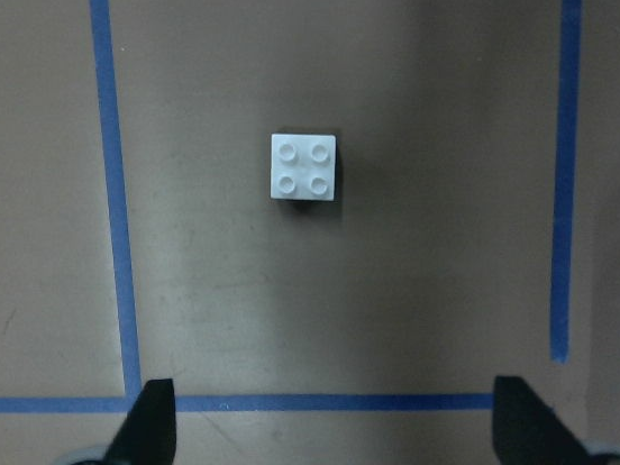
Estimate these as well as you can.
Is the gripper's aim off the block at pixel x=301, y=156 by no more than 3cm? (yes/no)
no

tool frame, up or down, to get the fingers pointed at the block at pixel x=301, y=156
up

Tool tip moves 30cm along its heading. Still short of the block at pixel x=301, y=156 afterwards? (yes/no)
no

